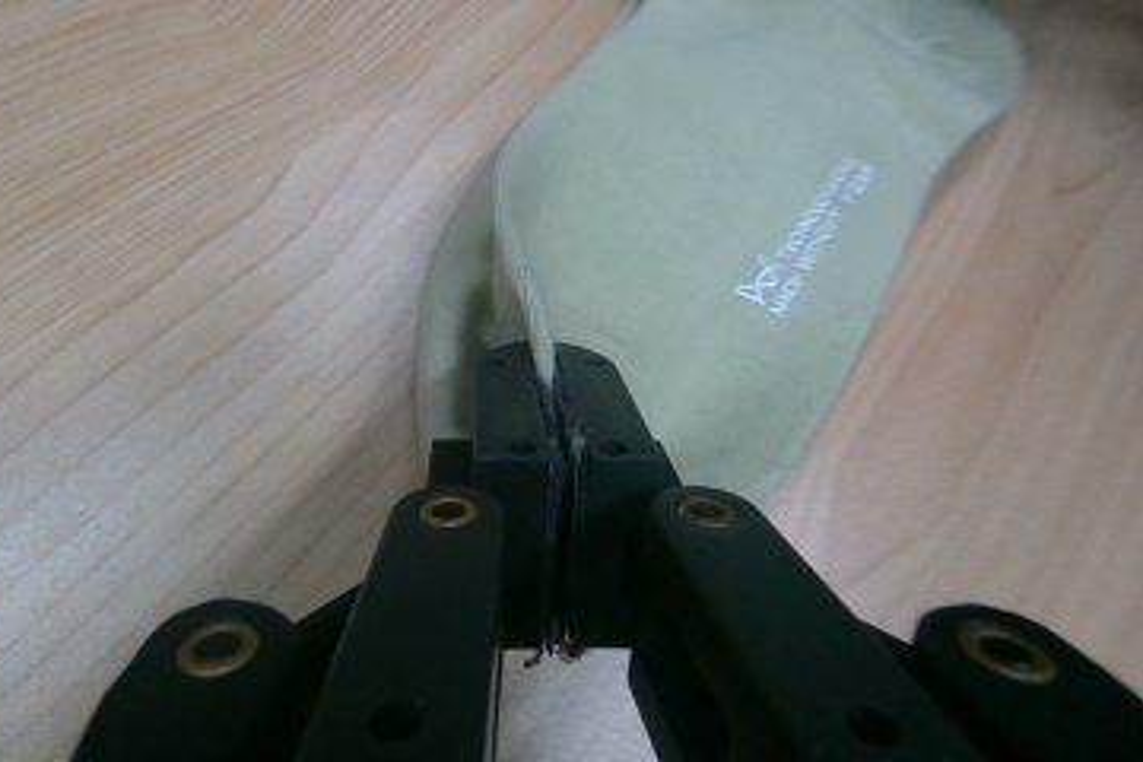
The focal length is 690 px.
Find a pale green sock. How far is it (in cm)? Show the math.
Position in the image: (681, 230)
Endpoints: (527, 116), (871, 320)
Apparent size = √((871 - 527)² + (320 - 116)²) = 400 px
Real size ≈ 8.1 cm
Depth = focal length × real size / apparent size = 690 × 8.1 / 400 = 14.0 cm
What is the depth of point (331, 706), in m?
0.049
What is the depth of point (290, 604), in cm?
10.8
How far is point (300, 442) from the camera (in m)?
0.118
